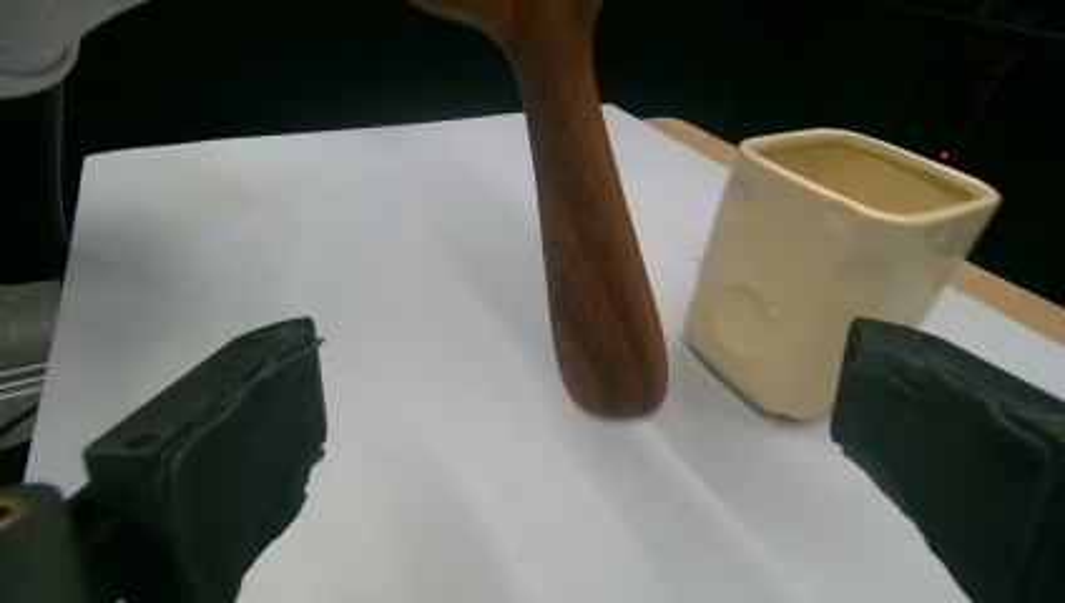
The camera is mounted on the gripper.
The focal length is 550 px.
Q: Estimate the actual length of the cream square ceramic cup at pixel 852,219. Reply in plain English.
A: The actual length of the cream square ceramic cup at pixel 852,219 is close to 13 cm.
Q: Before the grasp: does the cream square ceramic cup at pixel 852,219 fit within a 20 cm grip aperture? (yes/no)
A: yes
